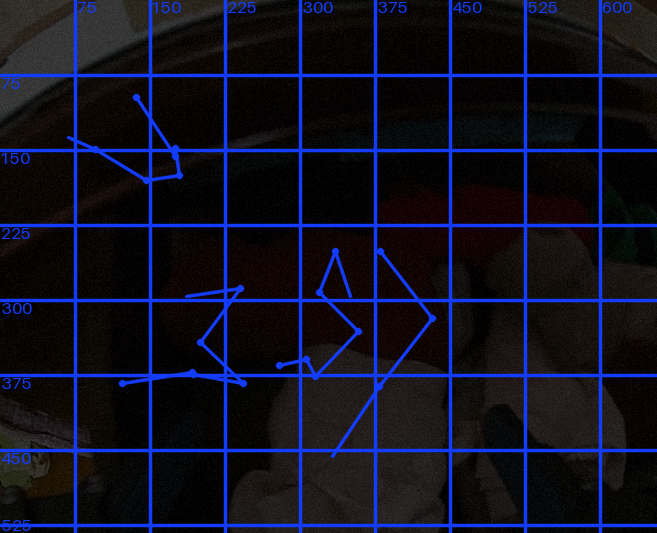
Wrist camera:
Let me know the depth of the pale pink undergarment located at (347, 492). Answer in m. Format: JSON {"estimate_m": 0.093}
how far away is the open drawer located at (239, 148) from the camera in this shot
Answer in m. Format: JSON {"estimate_m": 0.120}
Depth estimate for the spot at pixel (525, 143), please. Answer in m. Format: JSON {"estimate_m": 0.255}
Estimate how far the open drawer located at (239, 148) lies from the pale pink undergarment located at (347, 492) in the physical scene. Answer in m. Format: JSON {"estimate_m": 0.123}
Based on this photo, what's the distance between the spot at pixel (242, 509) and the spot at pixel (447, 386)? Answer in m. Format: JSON {"estimate_m": 0.103}
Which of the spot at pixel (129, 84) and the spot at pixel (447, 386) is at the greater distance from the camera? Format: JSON {"estimate": "spot at pixel (447, 386)"}
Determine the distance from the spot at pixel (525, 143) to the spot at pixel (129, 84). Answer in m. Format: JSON {"estimate_m": 0.290}
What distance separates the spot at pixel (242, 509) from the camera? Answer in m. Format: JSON {"estimate_m": 0.096}
